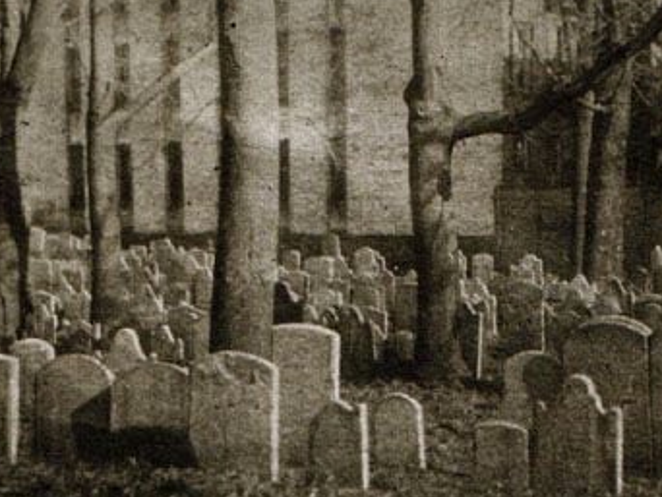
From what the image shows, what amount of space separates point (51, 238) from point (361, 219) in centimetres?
162

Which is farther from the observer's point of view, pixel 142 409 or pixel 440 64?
pixel 440 64

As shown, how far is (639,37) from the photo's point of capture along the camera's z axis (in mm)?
5589

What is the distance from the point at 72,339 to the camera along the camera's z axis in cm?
730

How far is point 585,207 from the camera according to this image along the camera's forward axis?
8342 millimetres

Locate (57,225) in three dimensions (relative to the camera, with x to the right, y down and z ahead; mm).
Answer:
(-1352, -123, 6650)

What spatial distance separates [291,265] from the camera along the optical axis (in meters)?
8.68

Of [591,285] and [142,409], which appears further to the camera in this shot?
[591,285]

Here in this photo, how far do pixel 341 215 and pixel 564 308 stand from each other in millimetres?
1706

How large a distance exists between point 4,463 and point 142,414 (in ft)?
1.94

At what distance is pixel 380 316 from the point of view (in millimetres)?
8807

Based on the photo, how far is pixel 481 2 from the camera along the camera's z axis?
22.9ft

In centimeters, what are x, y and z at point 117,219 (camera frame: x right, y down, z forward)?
(-106, -15, 664)

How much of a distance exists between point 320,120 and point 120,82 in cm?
95

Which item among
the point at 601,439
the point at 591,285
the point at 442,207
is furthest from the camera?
the point at 591,285

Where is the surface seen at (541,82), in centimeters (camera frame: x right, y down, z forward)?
(112, -89, 687)

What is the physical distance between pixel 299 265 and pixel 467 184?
1677 mm

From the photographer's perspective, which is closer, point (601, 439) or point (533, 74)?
point (601, 439)

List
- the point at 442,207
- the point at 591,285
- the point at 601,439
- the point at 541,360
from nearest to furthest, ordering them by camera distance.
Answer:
the point at 601,439, the point at 541,360, the point at 442,207, the point at 591,285

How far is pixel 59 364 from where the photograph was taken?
5.66 meters

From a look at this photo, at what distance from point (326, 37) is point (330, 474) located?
2.29 metres

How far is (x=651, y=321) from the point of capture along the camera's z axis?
278 inches

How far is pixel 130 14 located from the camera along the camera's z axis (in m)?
6.63
